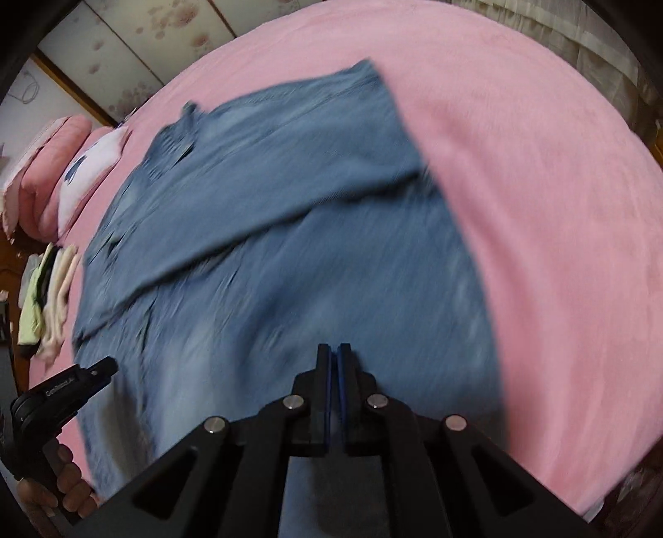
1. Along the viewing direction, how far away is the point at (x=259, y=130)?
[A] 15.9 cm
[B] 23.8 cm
[B]
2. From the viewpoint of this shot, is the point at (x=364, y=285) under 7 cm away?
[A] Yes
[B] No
[B]
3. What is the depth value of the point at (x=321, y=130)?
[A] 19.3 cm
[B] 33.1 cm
[A]
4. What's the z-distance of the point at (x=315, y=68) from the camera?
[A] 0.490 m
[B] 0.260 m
[B]
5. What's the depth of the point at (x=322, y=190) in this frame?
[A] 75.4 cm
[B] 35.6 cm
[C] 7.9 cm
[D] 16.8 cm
[D]
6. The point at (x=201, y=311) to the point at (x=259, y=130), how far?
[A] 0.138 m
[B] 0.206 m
[B]
